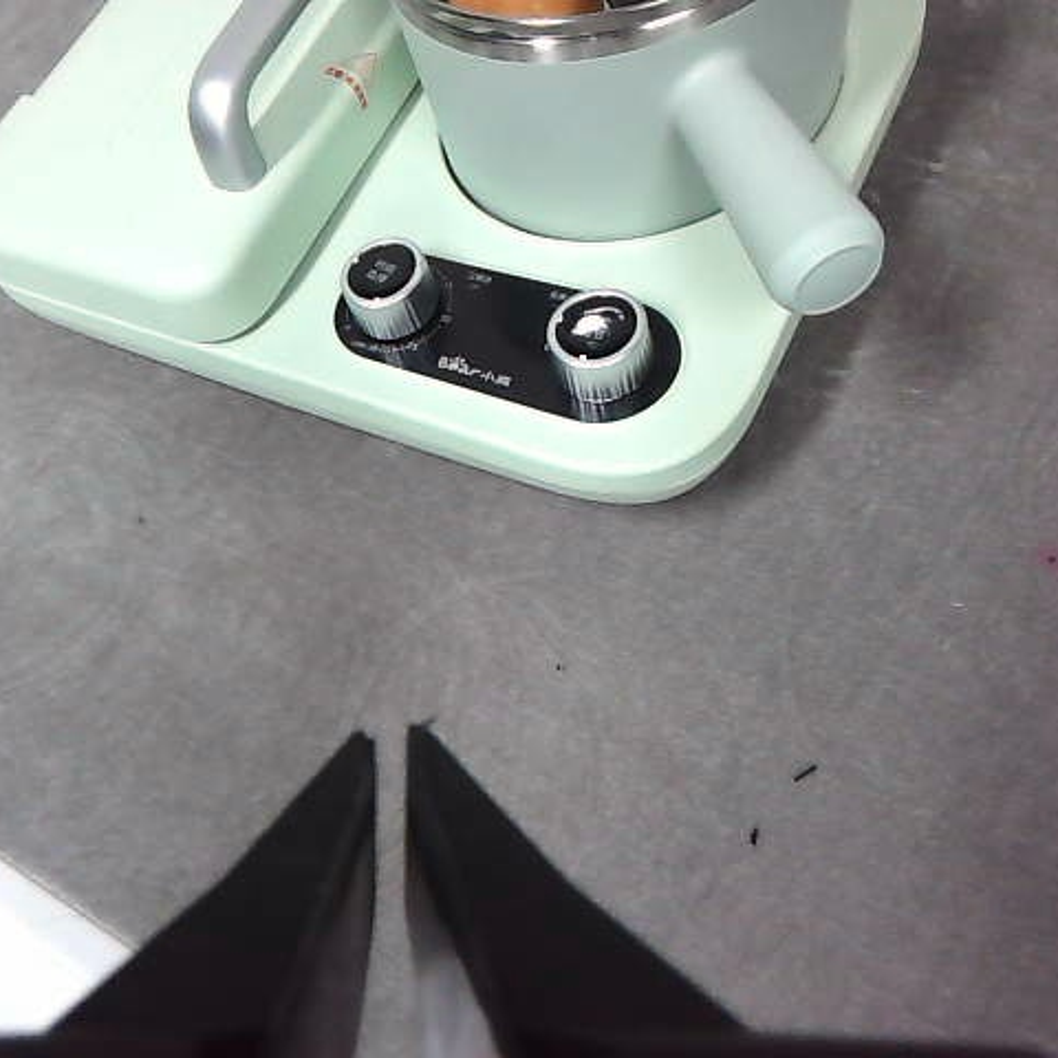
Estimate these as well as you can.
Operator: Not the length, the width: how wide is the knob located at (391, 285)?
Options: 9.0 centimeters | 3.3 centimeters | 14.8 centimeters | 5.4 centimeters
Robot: 3.3 centimeters
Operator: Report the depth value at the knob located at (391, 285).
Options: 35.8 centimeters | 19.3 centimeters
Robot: 35.8 centimeters
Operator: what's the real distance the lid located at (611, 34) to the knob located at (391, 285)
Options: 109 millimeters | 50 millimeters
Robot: 109 millimeters
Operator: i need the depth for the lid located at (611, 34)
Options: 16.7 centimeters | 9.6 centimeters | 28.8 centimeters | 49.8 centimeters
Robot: 28.8 centimeters
